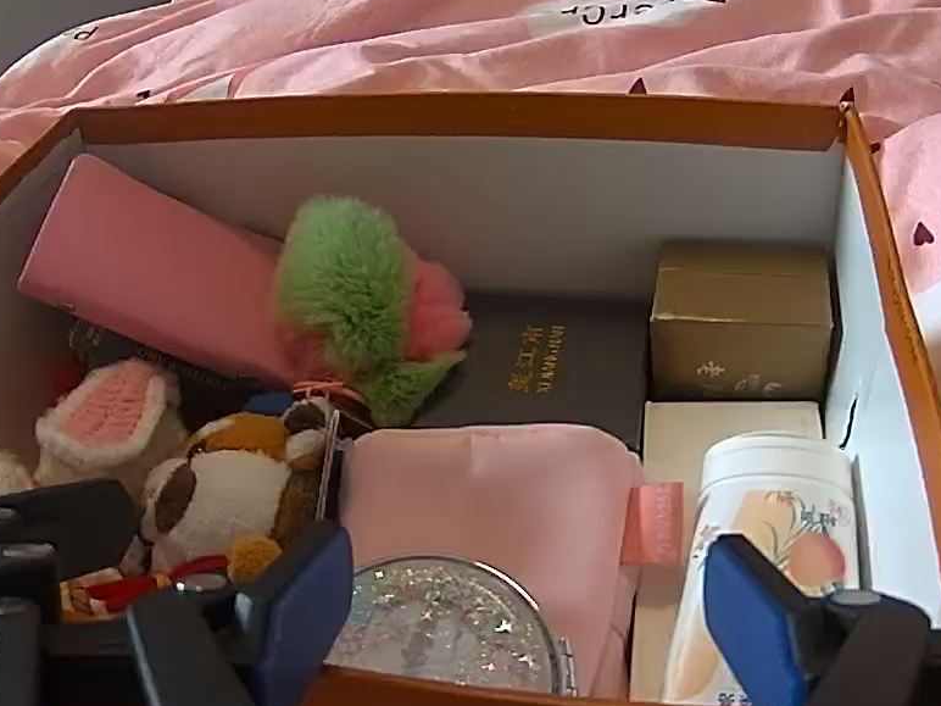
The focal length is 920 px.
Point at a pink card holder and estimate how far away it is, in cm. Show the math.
Position in the image: (550, 505)
Edge pixels: (372, 433), (635, 588)
Size in pixels = √((635 - 372)² + (588 - 433)²) = 305 px
True size ≈ 8.7 cm
Distance = focal length × true size / size in pixels = 920 × 8.7 / 305 = 26.2 cm
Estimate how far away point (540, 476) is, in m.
0.25
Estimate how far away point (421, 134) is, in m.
0.32
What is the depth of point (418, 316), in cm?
30.8
